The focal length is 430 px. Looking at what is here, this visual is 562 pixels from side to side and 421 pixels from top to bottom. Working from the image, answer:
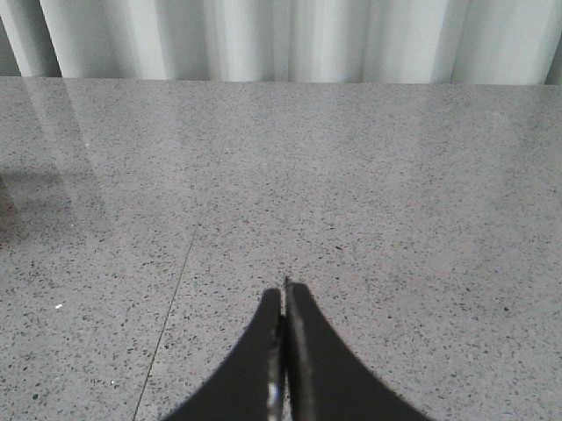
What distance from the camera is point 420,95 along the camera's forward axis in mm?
604

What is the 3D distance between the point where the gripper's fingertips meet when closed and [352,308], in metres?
0.203

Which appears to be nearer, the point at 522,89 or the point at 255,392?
the point at 255,392

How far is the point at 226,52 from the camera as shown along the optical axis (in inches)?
25.12

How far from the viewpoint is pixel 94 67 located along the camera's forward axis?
2.199 ft

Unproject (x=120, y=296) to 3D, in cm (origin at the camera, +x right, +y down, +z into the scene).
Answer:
(-11.5, 7.1, 31.8)

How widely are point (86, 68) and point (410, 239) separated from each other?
1.820ft

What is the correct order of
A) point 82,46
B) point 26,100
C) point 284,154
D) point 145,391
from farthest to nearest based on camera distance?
point 82,46 → point 26,100 → point 284,154 → point 145,391

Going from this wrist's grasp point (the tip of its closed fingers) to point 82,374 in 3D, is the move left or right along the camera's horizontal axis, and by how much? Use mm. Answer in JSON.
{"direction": "left", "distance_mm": 124}

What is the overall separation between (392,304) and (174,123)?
35.4 cm

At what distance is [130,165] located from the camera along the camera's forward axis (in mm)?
460

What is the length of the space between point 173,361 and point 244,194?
0.601 ft

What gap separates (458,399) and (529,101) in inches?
18.60

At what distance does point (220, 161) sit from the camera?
1.530 ft

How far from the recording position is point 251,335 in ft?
0.286

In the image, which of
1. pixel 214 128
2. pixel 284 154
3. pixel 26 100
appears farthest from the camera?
pixel 26 100

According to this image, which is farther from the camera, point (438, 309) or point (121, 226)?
point (121, 226)

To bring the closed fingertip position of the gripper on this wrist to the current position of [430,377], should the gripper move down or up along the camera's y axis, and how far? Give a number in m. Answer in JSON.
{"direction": "down", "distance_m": 0.076}

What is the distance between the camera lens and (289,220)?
1.267 feet

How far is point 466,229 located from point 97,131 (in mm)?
421

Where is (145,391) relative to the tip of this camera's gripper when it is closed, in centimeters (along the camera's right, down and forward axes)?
(-8.2, 8.2, 14.3)

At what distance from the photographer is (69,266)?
1.124 ft

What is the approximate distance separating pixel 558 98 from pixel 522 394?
1.577 ft

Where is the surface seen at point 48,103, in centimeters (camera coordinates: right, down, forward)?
(-30.7, -12.9, 58.3)

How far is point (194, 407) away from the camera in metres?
0.065

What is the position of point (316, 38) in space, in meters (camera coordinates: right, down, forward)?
(0.054, -0.228, 0.610)

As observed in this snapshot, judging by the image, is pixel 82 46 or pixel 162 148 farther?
pixel 82 46
